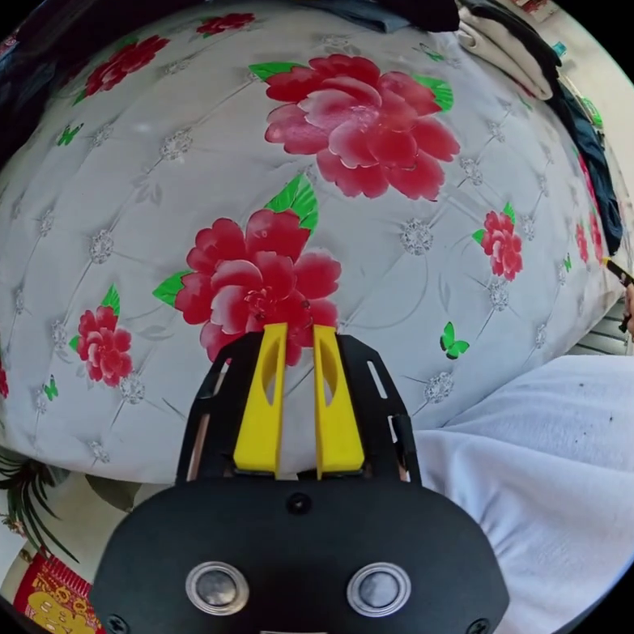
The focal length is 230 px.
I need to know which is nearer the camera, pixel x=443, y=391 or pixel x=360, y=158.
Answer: Pixel x=360, y=158.
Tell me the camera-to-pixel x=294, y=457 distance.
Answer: Around 10.0 inches.
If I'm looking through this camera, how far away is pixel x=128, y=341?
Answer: Around 8.8 inches.
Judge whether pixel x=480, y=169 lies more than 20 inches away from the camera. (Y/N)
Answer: N.
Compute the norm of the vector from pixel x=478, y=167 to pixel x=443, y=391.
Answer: Around 12.8 inches.
